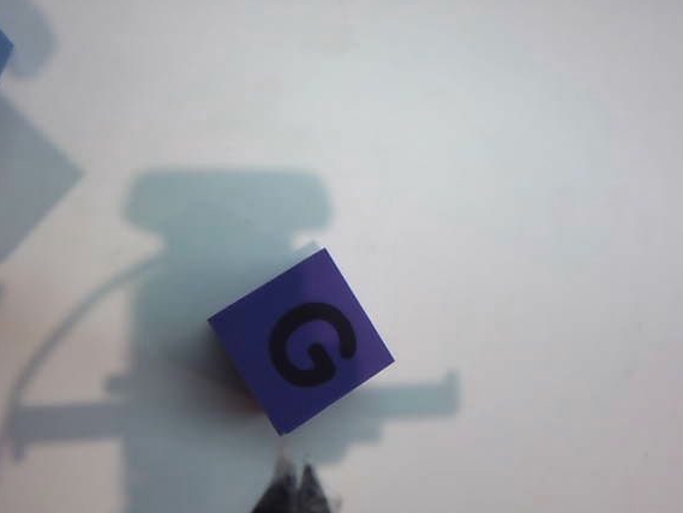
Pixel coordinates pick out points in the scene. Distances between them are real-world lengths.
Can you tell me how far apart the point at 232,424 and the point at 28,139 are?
0.150 meters

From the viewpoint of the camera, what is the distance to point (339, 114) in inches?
10.22

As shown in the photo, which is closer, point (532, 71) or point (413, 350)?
point (413, 350)

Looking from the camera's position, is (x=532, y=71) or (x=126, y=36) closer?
(x=126, y=36)

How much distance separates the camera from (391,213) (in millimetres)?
261

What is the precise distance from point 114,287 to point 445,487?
0.176 meters

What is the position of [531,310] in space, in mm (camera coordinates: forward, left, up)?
(270, -94, -27)

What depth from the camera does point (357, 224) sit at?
0.845 feet

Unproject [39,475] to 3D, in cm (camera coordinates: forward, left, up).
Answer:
(22.7, 12.5, -9.0)

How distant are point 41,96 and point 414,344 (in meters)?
0.198

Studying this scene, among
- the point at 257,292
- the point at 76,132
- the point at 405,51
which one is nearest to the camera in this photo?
the point at 257,292

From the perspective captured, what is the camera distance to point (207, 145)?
0.248m

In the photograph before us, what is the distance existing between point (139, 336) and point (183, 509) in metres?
0.077

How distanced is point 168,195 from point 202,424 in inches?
4.01

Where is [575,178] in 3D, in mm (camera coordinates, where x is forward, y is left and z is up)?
(279, -120, 40)

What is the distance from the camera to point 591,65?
285mm

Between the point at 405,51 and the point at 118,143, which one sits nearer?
the point at 118,143

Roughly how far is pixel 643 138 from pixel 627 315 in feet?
0.306

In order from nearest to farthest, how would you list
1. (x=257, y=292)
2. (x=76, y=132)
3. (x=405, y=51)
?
(x=257, y=292), (x=76, y=132), (x=405, y=51)

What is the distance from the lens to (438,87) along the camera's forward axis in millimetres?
269

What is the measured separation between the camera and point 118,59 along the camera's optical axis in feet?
0.800

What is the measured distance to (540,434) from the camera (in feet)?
0.874

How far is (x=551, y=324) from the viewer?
27.1 centimetres
